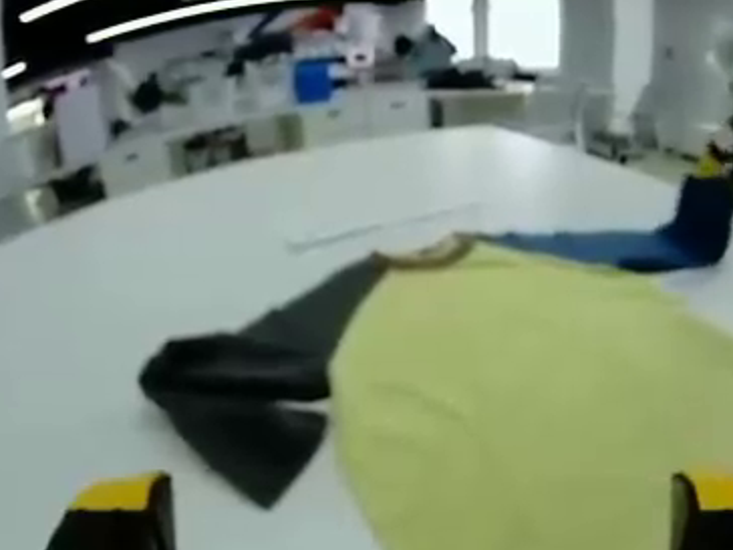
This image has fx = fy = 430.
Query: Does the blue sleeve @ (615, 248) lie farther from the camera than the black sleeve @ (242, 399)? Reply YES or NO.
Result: YES
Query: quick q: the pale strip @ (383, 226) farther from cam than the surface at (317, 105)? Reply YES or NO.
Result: NO
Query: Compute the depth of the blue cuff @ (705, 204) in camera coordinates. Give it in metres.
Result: 0.399 m
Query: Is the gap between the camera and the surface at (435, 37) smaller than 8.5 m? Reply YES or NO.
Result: YES
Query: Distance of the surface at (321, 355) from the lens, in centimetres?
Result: 33.8 cm
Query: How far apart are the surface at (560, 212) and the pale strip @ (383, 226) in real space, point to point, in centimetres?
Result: 26.1 cm
